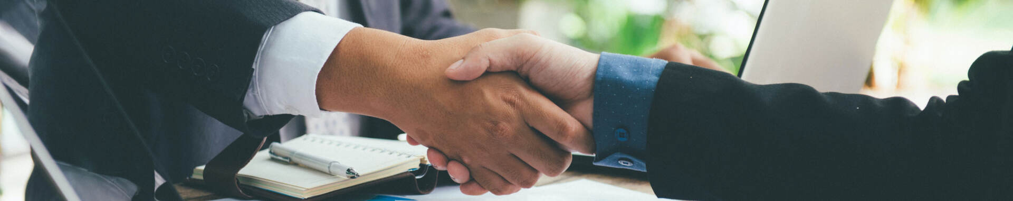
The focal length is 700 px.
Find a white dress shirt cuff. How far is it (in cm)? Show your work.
Position in the image: (293, 64)
Edges: (257, 117), (325, 15)
Size in the image = √((325 − 257)² + (117 − 15)²) = 123 px
Actual size ≈ 10.0 cm
Distance = focal length × actual size / size in the image = 700 × 10.0 / 123 = 56.9 cm
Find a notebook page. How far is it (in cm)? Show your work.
Position in the image: (324, 149)
Edges: (239, 172), (418, 157)
Size in the image = √((418 − 239)² + (172 − 157)²) = 180 px
Actual size ≈ 16.1 cm
Distance = focal length × actual size / size in the image = 700 × 16.1 / 180 = 62.6 cm
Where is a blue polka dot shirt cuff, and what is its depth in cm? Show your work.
Position in the image: (623, 109)
Edges: (618, 166), (629, 56)
Size in the image = √((629 − 618)² + (166 − 56)²) = 111 px
Actual size ≈ 9.0 cm
Distance = focal length × actual size / size in the image = 700 × 9.0 / 111 = 56.8 cm
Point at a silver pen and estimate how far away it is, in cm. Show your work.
Position in the image: (311, 161)
Edges: (268, 148), (357, 175)
Size in the image = √((357 − 268)² + (175 − 148)²) = 93 px
Actual size ≈ 8.2 cm
Distance = focal length × actual size / size in the image = 700 × 8.2 / 93 = 61.7 cm
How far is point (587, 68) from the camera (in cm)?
59.5
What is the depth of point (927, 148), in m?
0.479
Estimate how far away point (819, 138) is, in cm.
49.1
